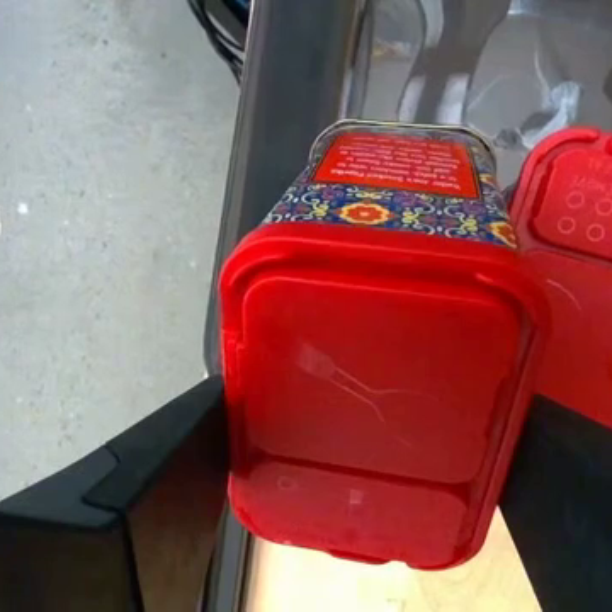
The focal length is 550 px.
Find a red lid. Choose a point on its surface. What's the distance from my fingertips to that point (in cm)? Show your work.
Where the fingertips would meet: at (357, 407), depth ≈ 11.0 cm
Red lid: at (383, 320), depth ≈ 7.8 cm
Ahead = object depth - fingertip depth = 7.8 - 11.0 = -3.2 cm
Right of the fingertips ≈ 0.1 cm
Down from the fingertips ≈ -1.8 cm
Total distance = √(ahead² + right² + down²) = √((-3.2)² + 0.1² + (-1.8)²) = 3.7 cm
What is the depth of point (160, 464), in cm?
6.8
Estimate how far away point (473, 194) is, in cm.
9.5
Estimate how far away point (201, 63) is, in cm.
108.8
